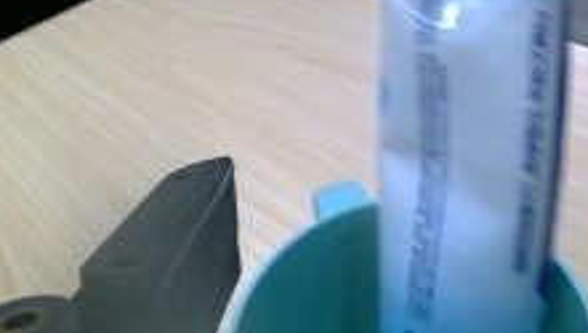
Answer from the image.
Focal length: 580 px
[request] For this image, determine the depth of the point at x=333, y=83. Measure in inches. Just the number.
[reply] 15.4
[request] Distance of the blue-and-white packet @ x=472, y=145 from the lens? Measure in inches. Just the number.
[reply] 4.2
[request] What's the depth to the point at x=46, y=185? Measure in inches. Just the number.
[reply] 14.9
